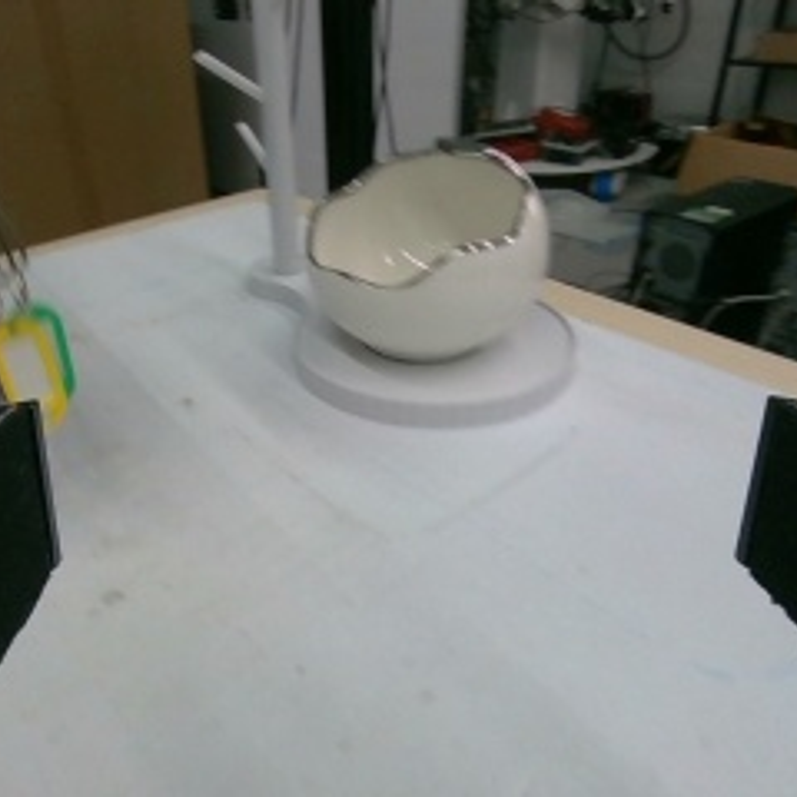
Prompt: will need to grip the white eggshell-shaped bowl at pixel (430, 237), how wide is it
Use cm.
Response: 12.8 cm

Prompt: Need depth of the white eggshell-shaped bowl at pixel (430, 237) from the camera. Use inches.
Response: 17.6 in

